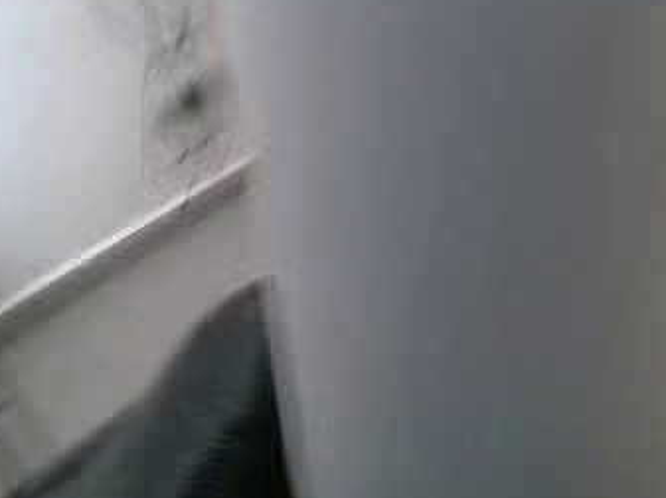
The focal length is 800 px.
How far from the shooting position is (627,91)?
5.2 cm

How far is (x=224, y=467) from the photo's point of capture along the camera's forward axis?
6.1 cm

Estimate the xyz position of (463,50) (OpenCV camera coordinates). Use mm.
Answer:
(9, -13, 53)

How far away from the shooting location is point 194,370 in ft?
0.22

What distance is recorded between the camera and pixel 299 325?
6.0cm

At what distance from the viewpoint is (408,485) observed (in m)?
0.06

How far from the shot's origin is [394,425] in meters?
0.06

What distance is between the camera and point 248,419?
0.210 feet

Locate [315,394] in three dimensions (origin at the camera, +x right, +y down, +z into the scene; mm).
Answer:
(-1, 11, 61)

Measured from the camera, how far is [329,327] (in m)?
0.06

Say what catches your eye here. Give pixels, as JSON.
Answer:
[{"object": "leg", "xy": [518, 228]}]
